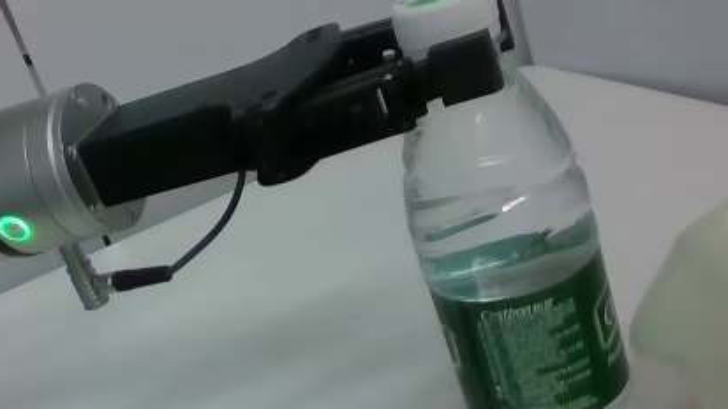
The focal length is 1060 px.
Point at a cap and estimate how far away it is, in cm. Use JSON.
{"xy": [455, 7], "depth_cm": 31.7}
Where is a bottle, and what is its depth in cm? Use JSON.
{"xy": [503, 228], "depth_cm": 34.0}
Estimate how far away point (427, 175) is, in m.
0.35
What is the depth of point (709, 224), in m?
0.41
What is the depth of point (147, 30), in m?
0.76
